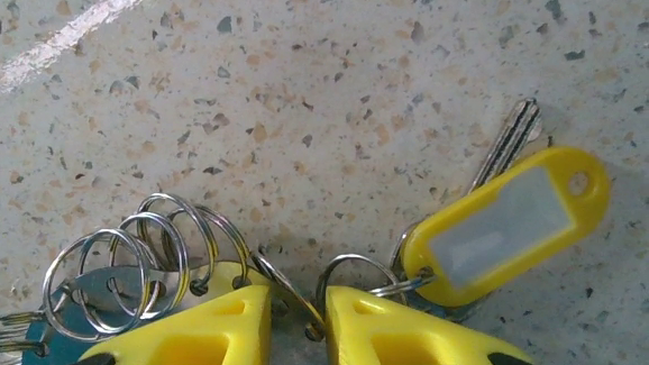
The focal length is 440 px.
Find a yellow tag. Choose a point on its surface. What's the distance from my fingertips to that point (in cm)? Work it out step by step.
Where the fingertips would meet: at (297, 307), depth ≈ 9.3 cm
Yellow tag: at (528, 212), depth ≈ 9.6 cm
Forward = object depth − fingertip depth = 9.6 − 9.3 = 0.3 cm
Right of the fingertips ≈ 5.1 cm
Down from the fingertips ≈ -1.9 cm
Straight-line distance = √(forward² + right² + down²) = √(0.3² + 5.1² + (-1.9)²) = 5.5 cm
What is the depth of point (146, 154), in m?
0.100
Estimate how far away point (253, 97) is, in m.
0.098
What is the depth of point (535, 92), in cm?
9.5
